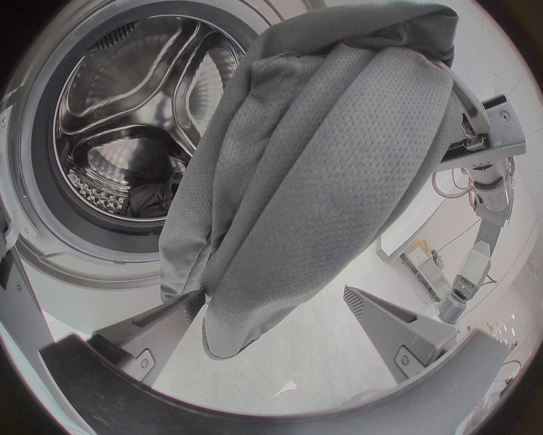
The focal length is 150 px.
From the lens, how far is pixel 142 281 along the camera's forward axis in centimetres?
19.0

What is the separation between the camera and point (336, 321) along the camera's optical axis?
583 millimetres

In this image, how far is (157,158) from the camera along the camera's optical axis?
33.2 centimetres

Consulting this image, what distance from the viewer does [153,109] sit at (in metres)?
0.23

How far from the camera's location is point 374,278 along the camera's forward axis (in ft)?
3.43

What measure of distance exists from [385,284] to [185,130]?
172.4 cm

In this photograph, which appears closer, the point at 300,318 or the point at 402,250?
the point at 300,318

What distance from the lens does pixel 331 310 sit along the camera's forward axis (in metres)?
0.62

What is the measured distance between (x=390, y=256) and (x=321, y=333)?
145.3 centimetres

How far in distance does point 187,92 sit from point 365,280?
55.15 inches

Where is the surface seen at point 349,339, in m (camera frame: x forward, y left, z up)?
(0.530, -0.381, -0.598)

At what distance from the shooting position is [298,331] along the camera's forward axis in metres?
0.47

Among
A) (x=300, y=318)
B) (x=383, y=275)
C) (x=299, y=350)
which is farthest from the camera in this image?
(x=383, y=275)

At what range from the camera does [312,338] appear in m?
0.47

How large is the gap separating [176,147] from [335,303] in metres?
0.95

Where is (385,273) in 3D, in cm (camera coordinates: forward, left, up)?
(121.2, -116.7, -58.1)

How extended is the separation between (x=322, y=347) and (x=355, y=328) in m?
0.28

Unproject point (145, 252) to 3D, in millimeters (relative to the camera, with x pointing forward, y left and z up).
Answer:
(173, 187, -53)

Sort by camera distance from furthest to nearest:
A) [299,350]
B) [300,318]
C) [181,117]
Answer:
[300,318] → [299,350] → [181,117]

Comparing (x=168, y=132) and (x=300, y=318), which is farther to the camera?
(x=300, y=318)

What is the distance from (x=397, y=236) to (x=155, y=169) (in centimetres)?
200.2

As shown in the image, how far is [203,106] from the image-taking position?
315 millimetres
